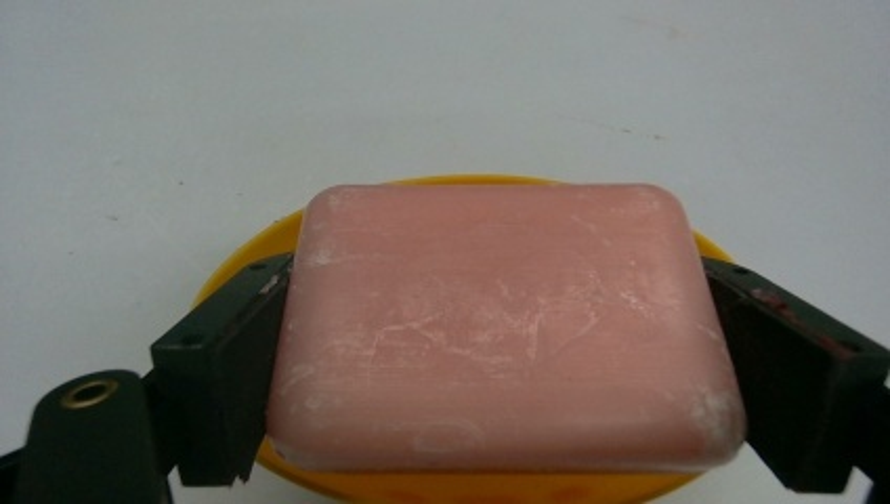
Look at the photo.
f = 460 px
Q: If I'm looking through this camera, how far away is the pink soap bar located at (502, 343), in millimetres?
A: 65
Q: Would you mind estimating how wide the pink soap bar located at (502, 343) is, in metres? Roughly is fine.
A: 0.04
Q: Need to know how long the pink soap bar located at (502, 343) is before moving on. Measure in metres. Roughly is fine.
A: 0.06
